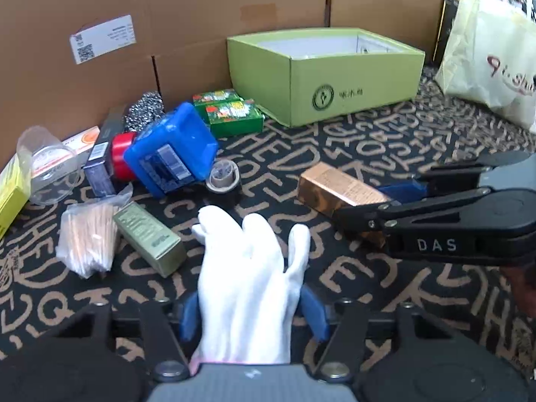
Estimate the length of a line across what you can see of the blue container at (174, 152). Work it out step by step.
Actual size ≈ 7.1 cm
Opposite edges: (138, 178), (209, 130)
Size in pixels = √((209 - 138)² + (178 - 130)²) = 86 px
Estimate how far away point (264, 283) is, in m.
0.14
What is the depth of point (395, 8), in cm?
46.8
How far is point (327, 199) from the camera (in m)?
0.20
